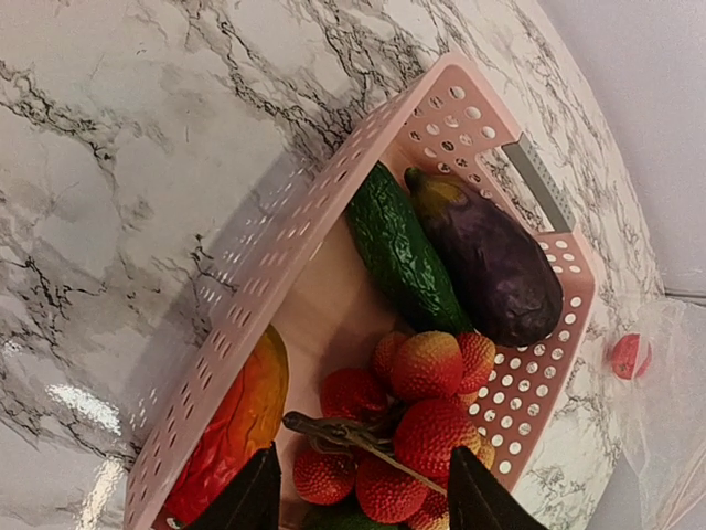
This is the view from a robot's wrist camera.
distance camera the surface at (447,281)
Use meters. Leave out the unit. 0.215
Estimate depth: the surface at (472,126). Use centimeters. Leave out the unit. 19.3
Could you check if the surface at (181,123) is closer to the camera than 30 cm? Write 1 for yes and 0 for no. 1
